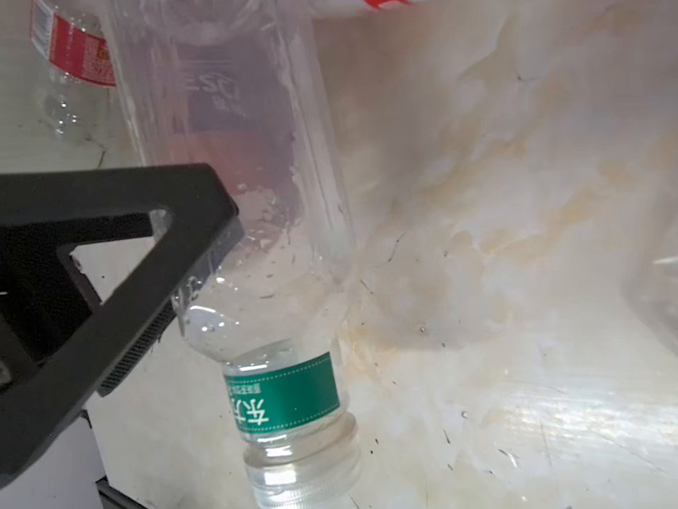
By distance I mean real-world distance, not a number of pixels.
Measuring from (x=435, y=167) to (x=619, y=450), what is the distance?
0.121m

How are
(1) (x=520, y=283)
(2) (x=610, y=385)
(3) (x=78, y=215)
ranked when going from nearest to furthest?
(3) (x=78, y=215)
(2) (x=610, y=385)
(1) (x=520, y=283)

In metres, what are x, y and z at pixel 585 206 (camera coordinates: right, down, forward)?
(0.082, -0.015, 0.146)

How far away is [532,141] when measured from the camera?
0.515 ft

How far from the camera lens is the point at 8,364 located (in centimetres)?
11.8

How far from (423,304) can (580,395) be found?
0.075m

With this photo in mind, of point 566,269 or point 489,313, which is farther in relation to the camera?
point 489,313

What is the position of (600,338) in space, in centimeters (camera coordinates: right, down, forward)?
(9.0, 2.7, 14.8)

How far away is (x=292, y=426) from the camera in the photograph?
0.158 m

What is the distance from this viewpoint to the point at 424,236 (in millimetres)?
200

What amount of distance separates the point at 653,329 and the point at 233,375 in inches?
5.46

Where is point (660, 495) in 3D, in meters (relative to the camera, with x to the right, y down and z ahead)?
(0.109, 0.077, 0.140)

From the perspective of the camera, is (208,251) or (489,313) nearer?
(208,251)

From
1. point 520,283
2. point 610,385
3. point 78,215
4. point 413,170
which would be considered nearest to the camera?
point 78,215

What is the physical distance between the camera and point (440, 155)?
18.7cm

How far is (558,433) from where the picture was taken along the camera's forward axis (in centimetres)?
16.6

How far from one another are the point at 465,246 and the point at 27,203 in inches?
5.36

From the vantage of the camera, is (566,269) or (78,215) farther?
(566,269)

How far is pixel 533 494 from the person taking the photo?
0.585ft

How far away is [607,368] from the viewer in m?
0.148

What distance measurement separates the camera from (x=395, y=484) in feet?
0.797

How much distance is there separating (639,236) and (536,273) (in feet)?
0.124

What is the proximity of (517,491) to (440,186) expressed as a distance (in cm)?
12.4
